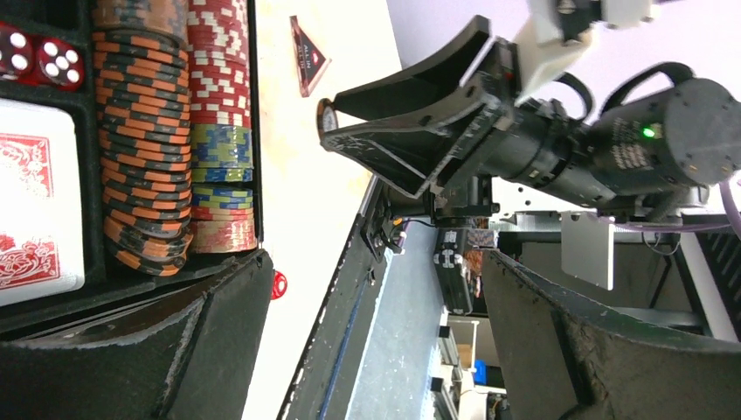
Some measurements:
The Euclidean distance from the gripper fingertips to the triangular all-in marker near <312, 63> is 0.277 metres.
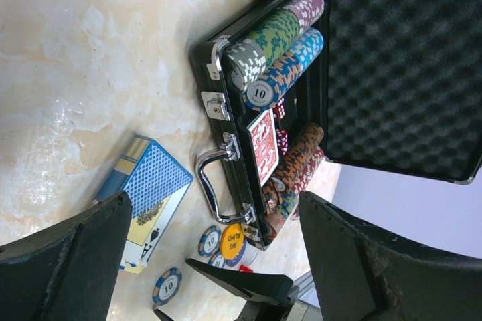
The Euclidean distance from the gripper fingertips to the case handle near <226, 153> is 0.133 metres.
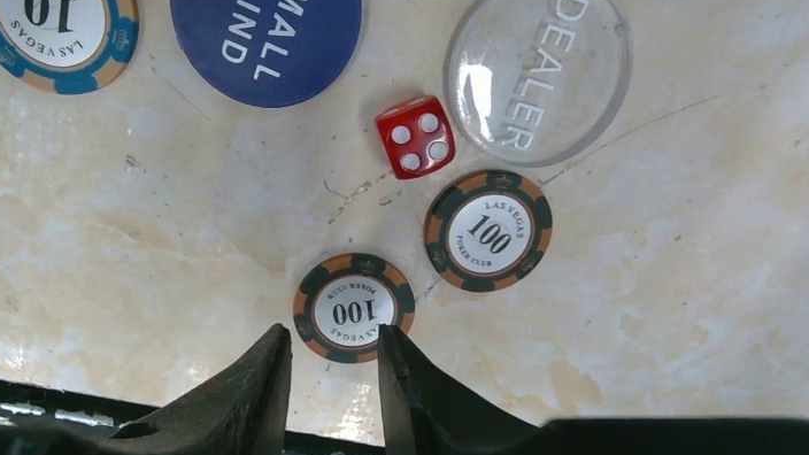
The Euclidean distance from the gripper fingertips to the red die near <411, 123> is 0.064 metres.
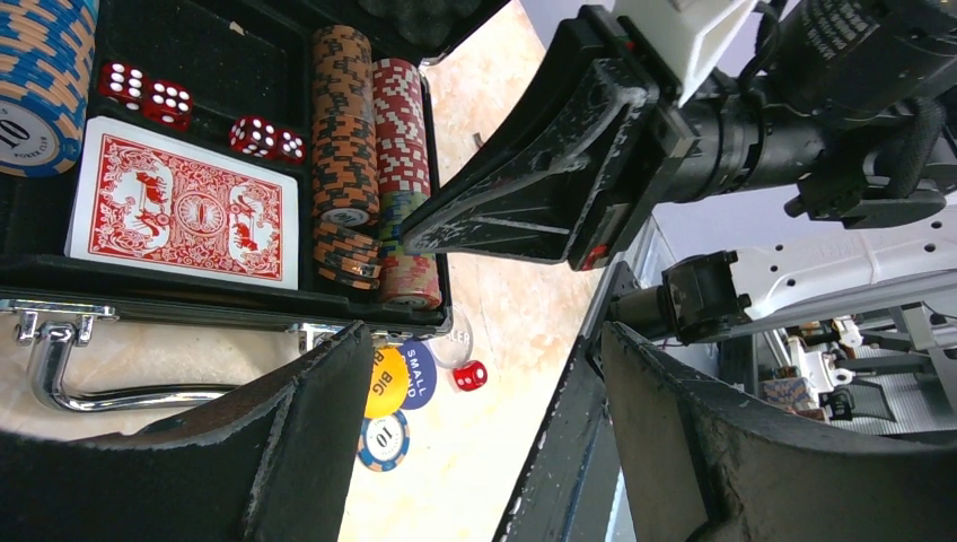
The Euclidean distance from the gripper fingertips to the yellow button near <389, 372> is 0.171 metres.
